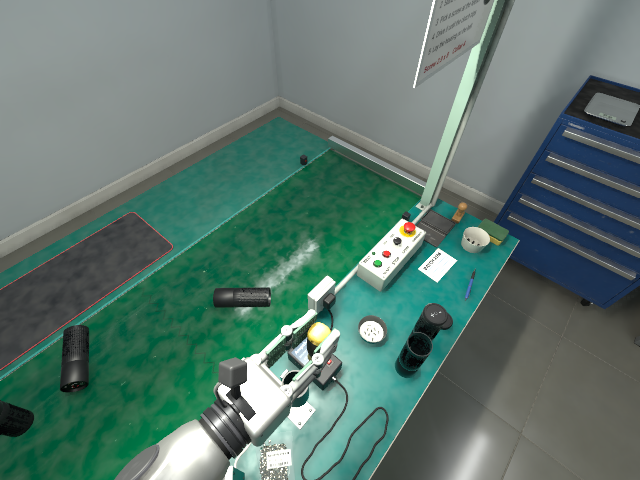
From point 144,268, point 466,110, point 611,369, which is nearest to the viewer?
point 466,110

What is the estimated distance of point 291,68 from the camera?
2.843 m

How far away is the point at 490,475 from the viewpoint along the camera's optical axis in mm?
1384

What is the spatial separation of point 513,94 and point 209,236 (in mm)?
1795

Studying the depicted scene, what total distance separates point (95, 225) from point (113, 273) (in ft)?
0.861

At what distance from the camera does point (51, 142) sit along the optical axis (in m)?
1.956

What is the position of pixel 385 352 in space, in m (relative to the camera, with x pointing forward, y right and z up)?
(0.947, 0.187, -0.321)

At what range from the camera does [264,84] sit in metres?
2.954

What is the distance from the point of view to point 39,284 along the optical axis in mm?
1073

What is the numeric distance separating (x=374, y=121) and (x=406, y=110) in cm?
30.6

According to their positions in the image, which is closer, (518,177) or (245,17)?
(518,177)

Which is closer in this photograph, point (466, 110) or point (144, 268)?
point (466, 110)

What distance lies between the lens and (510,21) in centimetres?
166.5

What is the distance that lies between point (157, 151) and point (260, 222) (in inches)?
67.04

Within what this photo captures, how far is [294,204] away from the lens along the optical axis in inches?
52.06

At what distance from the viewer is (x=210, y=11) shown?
226.5 centimetres

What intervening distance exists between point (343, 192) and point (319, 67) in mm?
1729

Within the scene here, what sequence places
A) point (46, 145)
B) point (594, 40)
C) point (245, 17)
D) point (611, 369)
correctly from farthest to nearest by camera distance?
point (245, 17)
point (46, 145)
point (611, 369)
point (594, 40)

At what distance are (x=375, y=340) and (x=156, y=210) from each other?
0.951 meters

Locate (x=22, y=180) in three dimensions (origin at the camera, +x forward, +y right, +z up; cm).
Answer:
(194.4, -174.0, 34.8)

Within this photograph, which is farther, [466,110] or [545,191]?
[545,191]

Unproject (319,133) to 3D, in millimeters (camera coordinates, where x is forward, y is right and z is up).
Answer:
(2941, -4, 943)

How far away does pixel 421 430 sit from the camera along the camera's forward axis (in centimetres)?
148.6
